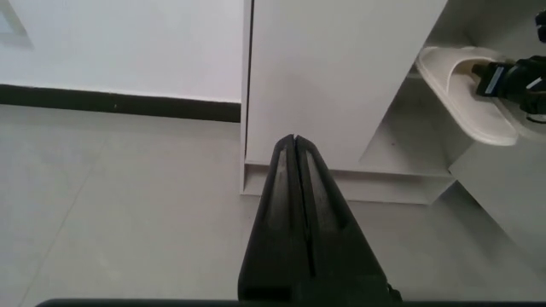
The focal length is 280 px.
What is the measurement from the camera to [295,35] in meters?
0.325

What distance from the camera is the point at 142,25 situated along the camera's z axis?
0.548 metres

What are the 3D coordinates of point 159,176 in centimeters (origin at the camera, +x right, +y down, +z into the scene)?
(-24.7, 4.5, 60.4)

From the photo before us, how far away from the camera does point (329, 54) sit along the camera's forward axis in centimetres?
34.5

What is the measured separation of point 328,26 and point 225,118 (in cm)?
43.4

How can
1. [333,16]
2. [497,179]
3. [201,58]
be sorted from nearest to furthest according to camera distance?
[333,16] → [497,179] → [201,58]

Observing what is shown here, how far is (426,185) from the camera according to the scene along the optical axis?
0.636 metres

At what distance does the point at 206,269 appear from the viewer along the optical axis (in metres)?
0.501

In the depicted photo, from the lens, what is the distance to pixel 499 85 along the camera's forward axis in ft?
1.037

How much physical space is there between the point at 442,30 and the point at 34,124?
91.8 centimetres

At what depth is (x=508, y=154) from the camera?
1.424 ft

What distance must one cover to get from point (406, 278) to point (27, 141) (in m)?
0.865

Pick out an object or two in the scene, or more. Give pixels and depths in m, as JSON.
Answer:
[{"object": "floor", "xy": [102, 196], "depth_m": 0.564}]

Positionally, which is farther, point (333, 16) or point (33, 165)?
point (33, 165)

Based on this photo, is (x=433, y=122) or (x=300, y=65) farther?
(x=433, y=122)

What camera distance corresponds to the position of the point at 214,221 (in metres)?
0.559

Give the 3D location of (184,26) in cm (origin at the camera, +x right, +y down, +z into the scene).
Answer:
(-17.4, -25.9, 54.9)

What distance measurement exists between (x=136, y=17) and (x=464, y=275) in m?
0.827
